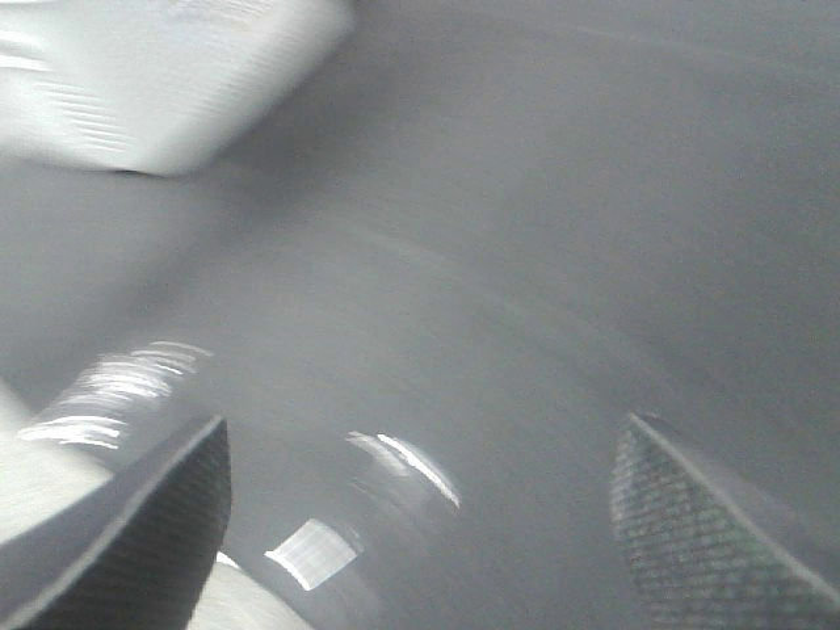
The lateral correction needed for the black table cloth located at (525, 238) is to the right.
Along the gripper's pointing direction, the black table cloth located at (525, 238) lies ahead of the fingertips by 35.8 centimeters.
